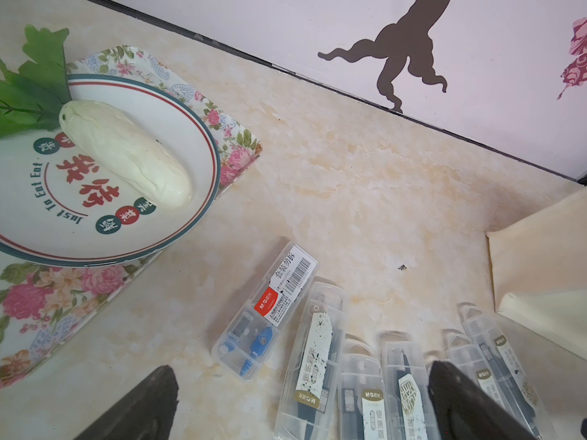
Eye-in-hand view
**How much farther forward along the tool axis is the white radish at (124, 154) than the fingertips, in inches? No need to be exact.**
About 6in along the axis.

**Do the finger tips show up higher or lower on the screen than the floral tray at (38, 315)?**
The finger tips are lower in the photo.

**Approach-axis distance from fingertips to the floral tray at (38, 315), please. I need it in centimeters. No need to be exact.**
Estimated 9cm.

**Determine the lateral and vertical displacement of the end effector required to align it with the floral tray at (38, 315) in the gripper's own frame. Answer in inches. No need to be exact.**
In the gripper frame, pointing the fingers straight at the floral tray at (38, 315) calls for a shift of 8in to the left and 2in down.

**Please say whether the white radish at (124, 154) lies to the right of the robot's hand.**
no

